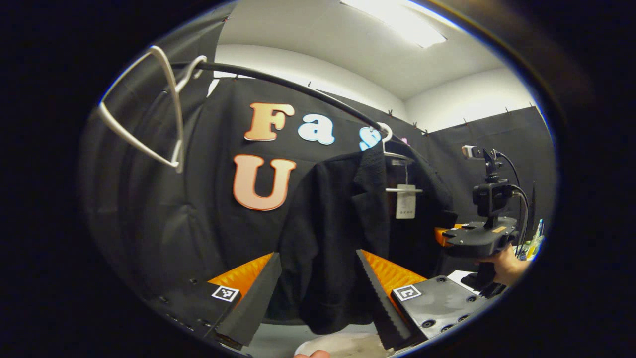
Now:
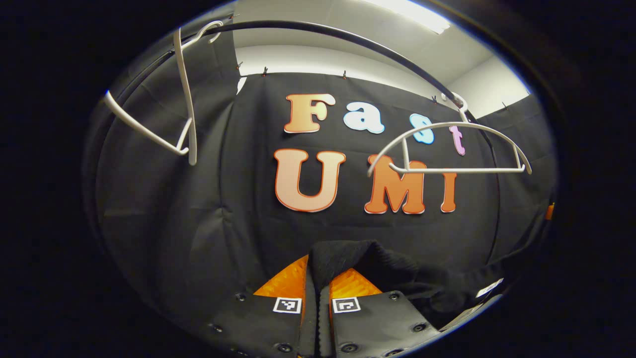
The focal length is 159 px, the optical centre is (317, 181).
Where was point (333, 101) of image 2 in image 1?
[292, 112]
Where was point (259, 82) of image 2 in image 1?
[229, 87]
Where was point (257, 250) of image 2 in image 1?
[217, 243]
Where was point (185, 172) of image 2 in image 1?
[156, 172]
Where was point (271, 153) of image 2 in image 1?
[231, 157]
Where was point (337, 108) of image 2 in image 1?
[294, 119]
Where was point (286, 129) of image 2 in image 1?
[246, 136]
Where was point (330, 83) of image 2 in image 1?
[293, 93]
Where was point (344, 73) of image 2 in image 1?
[308, 84]
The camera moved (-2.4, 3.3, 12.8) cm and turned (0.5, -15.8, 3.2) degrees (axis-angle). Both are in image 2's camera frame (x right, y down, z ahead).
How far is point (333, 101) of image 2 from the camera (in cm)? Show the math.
Match in image 1: (292, 112)
Lens distortion: too large to triangulate
Estimated depth: about 78.5 cm
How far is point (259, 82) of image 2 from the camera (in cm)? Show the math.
Match in image 1: (229, 87)
Lens distortion: too large to triangulate
Estimated depth: about 77.9 cm
